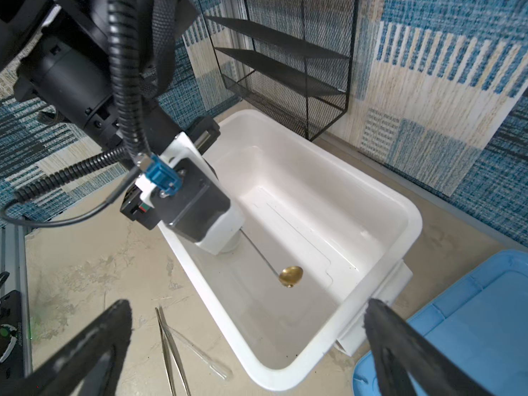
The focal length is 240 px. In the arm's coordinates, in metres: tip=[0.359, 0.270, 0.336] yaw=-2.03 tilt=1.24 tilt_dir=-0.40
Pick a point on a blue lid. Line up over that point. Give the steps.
Blue lid: pixel (509, 322)
Where the gripper would land: (273, 374)
Gap right in the image ≈ 0.308 m
Gap up in the image ≈ 0.062 m
Image right, in the arm's axes = (cos(yaw), sin(yaw)) = (cos(-2.03), sin(-2.03)) = (-0.443, -0.896)
Image up, in the arm's axes = (-sin(yaw), cos(yaw)) = (0.896, -0.443)
Move = gap right × image right + gap up × image up = 0.308 × (-0.443, -0.896) + 0.062 × (0.896, -0.443) = (-0.081, -0.303) m
Target = tip + move = (0.359, 0.270) + (-0.081, -0.303) = (0.278, -0.033) m
Length of the move = √((-0.081)² + (-0.303)²) = 0.314 m
Already lined up (within 0.02 m)? 0.314 ≥ 0.02, so no
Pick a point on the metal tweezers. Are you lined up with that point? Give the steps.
Metal tweezers: pixel (165, 336)
Where the gripper would land: (273, 374)
Gap right in the image ≈ -0.183 m
Gap up in the image ≈ 0.071 m
Image right, in the arm's axes = (cos(yaw), sin(yaw)) = (cos(-2.03), sin(-2.03)) = (-0.443, -0.896)
Image up, in the arm's axes = (-sin(yaw), cos(yaw)) = (0.896, -0.443)
Move = gap right × image right + gap up × image up = -0.183 × (-0.443, -0.896) + 0.071 × (0.896, -0.443) = (0.145, 0.133) m
Target = tip + move = (0.359, 0.270) + (0.145, 0.133) = (0.504, 0.403) m
Length of the move = √(0.145² + 0.133²) = 0.197 m
Lined up (within 0.02 m)? 0.197 ≥ 0.02, so no
